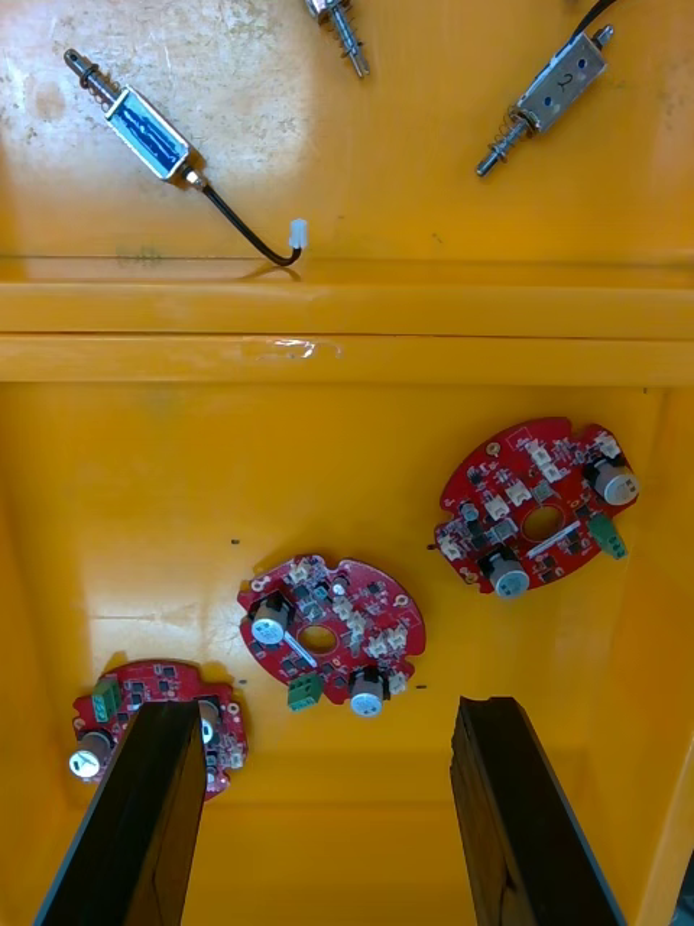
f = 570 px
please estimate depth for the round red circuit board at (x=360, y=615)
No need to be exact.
About 27 cm.

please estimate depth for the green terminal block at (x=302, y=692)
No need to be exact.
About 29 cm.

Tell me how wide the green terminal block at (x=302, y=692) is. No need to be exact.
About 2 cm.

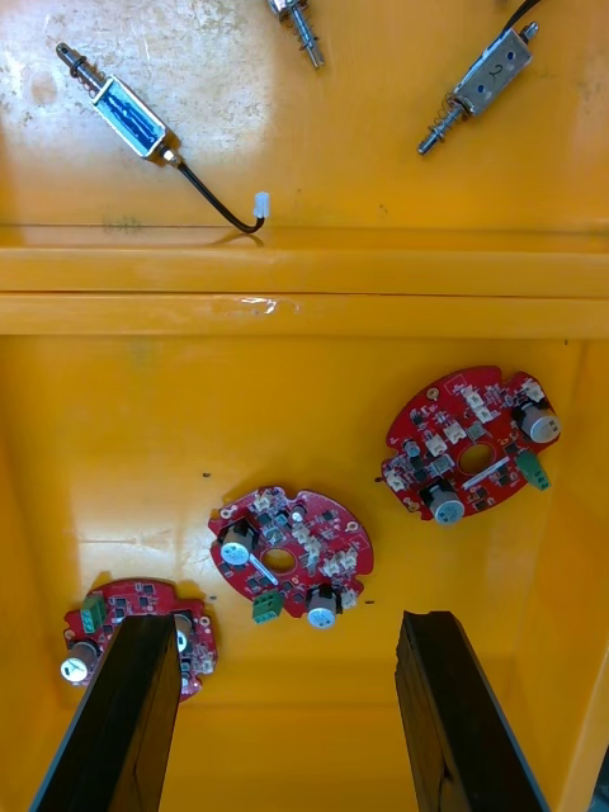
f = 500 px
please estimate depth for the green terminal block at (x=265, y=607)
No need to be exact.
About 29 cm.

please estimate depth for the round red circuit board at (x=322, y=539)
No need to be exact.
About 27 cm.

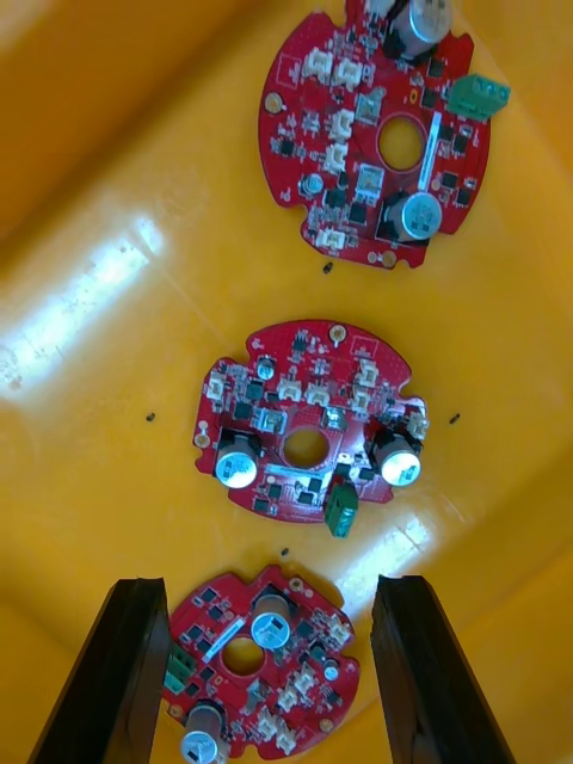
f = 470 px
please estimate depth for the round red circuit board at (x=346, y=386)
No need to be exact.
About 18 cm.

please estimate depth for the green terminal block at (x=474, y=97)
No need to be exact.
About 16 cm.

